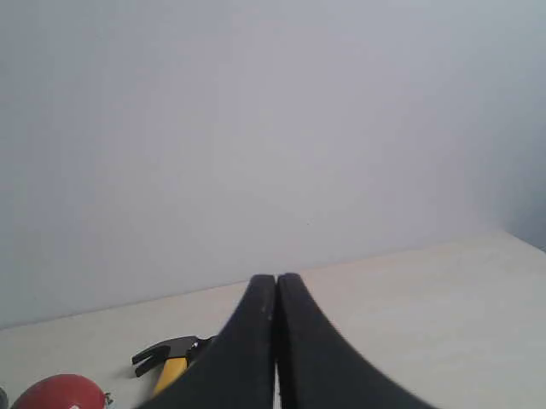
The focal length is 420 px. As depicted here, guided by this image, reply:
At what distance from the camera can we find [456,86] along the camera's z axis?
0.62 meters

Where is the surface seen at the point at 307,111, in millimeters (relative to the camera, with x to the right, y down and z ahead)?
(52, -113, 616)

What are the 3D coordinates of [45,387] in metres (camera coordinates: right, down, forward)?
(-0.210, 0.185, 0.394)

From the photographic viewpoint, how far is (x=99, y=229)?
0.64m

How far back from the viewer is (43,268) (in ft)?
2.15

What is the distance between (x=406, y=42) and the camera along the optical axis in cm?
59.8

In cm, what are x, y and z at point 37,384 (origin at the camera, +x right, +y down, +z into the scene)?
(-22.3, 18.7, 40.3)

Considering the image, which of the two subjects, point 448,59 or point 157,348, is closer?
point 157,348

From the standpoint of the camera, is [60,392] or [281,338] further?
[60,392]

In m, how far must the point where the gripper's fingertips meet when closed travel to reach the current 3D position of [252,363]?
0.05

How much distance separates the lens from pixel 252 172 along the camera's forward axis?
0.64 metres

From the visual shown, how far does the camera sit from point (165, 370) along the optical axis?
0.47 metres

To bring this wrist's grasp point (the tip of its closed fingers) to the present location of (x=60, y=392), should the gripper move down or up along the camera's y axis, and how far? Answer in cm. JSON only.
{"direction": "down", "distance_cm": 15.4}

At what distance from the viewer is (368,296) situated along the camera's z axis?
0.59 metres

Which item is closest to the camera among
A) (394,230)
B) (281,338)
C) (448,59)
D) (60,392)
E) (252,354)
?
(252,354)

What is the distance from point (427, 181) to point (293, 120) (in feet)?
0.78

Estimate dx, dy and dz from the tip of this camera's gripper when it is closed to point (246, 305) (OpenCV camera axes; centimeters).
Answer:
(-0.7, -0.7, -2.4)

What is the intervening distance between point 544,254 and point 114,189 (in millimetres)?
644

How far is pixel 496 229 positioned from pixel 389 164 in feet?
0.74

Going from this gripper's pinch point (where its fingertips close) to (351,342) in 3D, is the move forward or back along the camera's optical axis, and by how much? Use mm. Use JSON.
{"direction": "forward", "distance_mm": 381}

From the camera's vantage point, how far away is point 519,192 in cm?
69.0

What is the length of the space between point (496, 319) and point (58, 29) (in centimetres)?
65.5

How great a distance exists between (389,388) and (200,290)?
2.148 feet

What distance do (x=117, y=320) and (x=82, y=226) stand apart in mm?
154

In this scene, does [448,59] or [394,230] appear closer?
[448,59]

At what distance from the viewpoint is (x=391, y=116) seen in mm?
630

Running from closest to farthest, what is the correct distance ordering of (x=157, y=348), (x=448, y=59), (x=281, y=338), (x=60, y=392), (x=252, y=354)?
(x=252, y=354), (x=281, y=338), (x=60, y=392), (x=157, y=348), (x=448, y=59)
